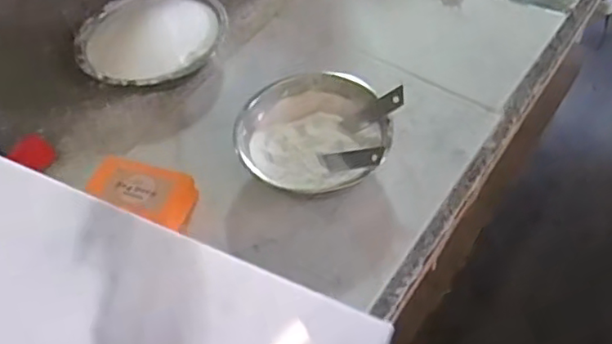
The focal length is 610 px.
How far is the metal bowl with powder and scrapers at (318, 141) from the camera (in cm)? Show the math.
Edges: (232, 136), (392, 135)
Actual size ≈ 15.7 cm
Size in the image = √((392 - 232)² + (136 - 135)²) = 160 px
Depth = focal length · actual size / size in the image = 610 · 15.7 / 160 = 59.9 cm
